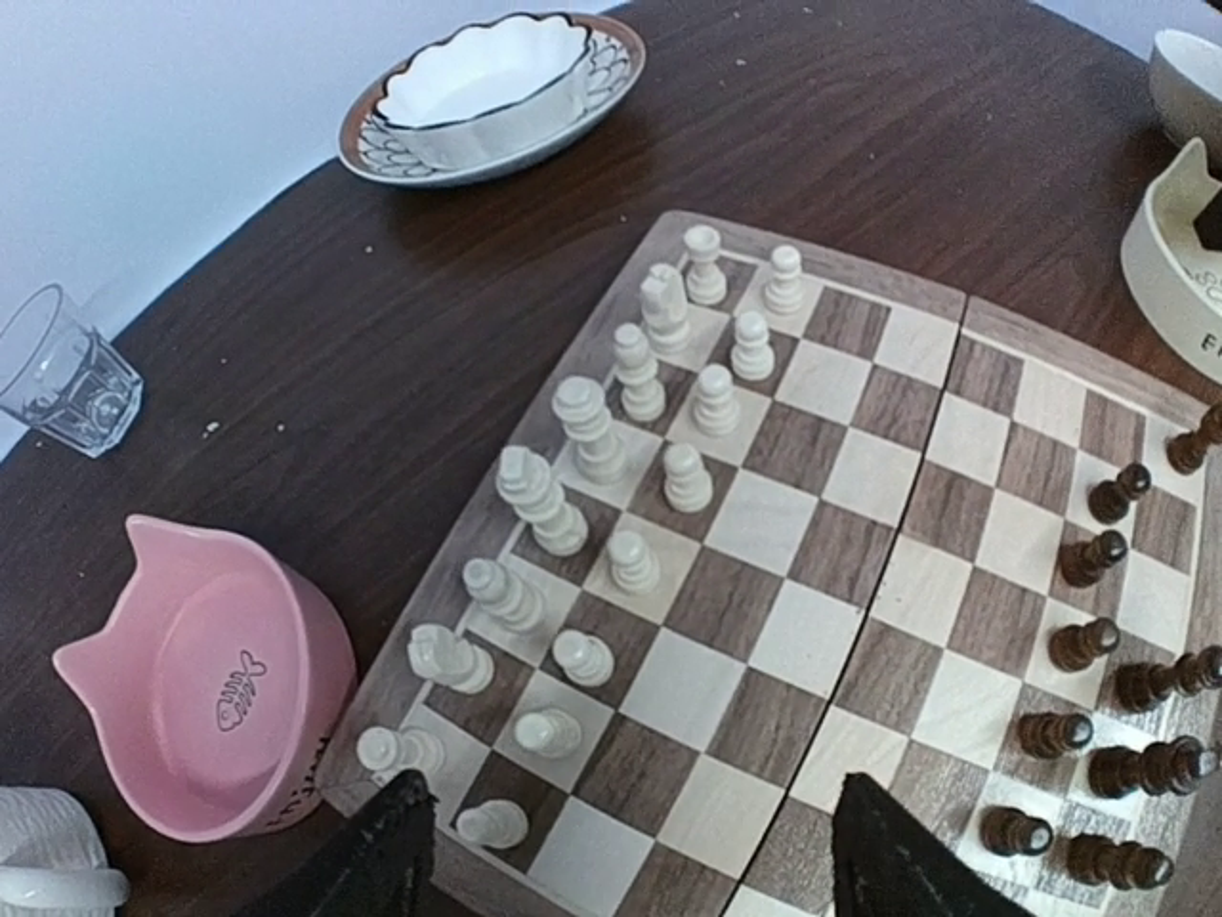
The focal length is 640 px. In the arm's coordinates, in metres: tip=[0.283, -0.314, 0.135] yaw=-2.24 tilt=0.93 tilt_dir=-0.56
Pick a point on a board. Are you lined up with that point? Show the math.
Board: at (850, 616)
Where the gripper would land if lowered straight down: (681, 804)
Error right in the image: about 0.056 m
Error up in the image: about 0.055 m
Image right, in the arm's axes = (cos(yaw), sin(yaw)) = (cos(-2.24), sin(-2.24)) = (-0.620, -0.784)
Image up, in the arm's axes = (-sin(yaw), cos(yaw)) = (0.784, -0.620)
Move = error right * image right + error up * image up = 0.056 * (-0.620, -0.784) + 0.055 * (0.784, -0.620) = (0.008, -0.078) m
New position = tip + move = (0.283, -0.314) + (0.008, -0.078) = (0.291, -0.392) m
Distance to move = sqrt(0.008^2 + (-0.078)^2) = 0.078 m
Lined up (within 0.02 m)? 0.078 >= 0.02, so no
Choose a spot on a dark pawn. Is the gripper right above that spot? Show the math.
Dark pawn: at (1110, 497)
Where the gripper would land if lowered straight down: (681, 804)
Error right in the image: about 0.156 m
Error up in the image: about 0.084 m
Image right, in the arm's axes = (cos(yaw), sin(yaw)) = (cos(-2.24), sin(-2.24)) = (-0.620, -0.784)
Image up, in the arm's axes = (-sin(yaw), cos(yaw)) = (0.784, -0.620)
Move = error right * image right + error up * image up = 0.156 * (-0.620, -0.784) + 0.084 * (0.784, -0.620) = (-0.031, -0.174) m
New position = tip + move = (0.283, -0.314) + (-0.031, -0.174) = (0.252, -0.488) m
Distance to move = sqrt((-0.031)^2 + (-0.174)^2) = 0.177 m
Lined up (within 0.02 m)? 0.177 >= 0.02, so no
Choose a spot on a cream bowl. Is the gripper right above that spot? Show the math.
Cream bowl: at (499, 86)
Where the gripper would land if lowered straight down: (681, 804)
Error right in the image: about -0.106 m
Error up in the image: about 0.412 m
Image right, in the arm's axes = (cos(yaw), sin(yaw)) = (cos(-2.24), sin(-2.24)) = (-0.620, -0.784)
Image up, in the arm's axes = (-sin(yaw), cos(yaw)) = (0.784, -0.620)
Move = error right * image right + error up * image up = -0.106 * (-0.620, -0.784) + 0.412 * (0.784, -0.620) = (0.389, -0.172) m
New position = tip + move = (0.283, -0.314) + (0.389, -0.172) = (0.672, -0.486) m
Distance to move = sqrt(0.389^2 + (-0.172)^2) = 0.425 m
Lined up (within 0.02 m)? 0.425 >= 0.02, so no
